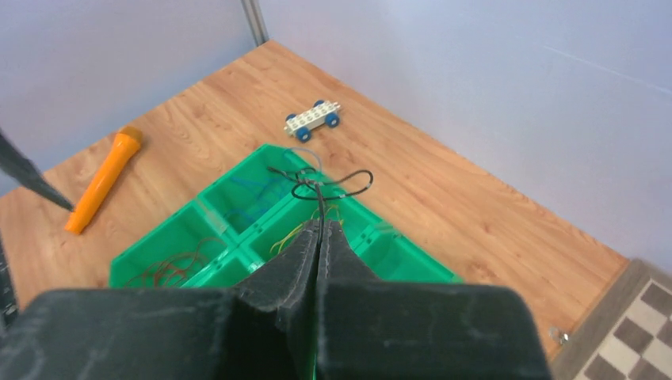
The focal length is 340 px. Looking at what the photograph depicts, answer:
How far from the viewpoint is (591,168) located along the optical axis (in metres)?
0.417

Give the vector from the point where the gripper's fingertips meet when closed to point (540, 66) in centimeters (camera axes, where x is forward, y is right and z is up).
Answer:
(24.3, 24.7, 16.0)

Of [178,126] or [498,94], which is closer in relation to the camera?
[498,94]

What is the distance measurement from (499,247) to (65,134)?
0.870 metres

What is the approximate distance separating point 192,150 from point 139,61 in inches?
9.81

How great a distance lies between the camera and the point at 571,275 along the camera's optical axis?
1.494ft

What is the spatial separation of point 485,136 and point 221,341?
55.5cm

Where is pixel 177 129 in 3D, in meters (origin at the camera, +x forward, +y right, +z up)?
(0.732, -0.336, 0.127)

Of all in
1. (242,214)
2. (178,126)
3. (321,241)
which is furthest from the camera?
(178,126)

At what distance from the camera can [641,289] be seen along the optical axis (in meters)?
0.412

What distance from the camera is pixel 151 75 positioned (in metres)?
0.773

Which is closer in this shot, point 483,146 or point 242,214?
point 483,146

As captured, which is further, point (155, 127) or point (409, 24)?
point (155, 127)

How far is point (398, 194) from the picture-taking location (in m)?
0.565

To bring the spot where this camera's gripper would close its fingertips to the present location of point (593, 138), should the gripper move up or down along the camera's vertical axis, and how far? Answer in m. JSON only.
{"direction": "up", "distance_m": 0.076}

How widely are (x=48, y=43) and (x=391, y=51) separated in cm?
63.0

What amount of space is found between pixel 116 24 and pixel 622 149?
86.4 centimetres

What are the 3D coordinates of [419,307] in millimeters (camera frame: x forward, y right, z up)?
(33, 8, -12)

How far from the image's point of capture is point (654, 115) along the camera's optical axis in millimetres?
335

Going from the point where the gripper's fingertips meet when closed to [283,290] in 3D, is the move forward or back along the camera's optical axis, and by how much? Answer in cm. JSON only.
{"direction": "back", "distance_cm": 7.6}

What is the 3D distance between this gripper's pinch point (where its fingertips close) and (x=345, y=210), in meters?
0.377

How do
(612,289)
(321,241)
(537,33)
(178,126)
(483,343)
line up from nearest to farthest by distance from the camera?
(483,343)
(321,241)
(537,33)
(612,289)
(178,126)

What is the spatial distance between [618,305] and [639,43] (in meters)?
0.297

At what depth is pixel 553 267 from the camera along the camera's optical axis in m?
0.464

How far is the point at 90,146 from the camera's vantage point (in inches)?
29.05

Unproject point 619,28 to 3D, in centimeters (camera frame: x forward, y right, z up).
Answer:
(31.5, 26.8, 15.0)

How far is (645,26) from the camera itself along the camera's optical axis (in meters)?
0.300
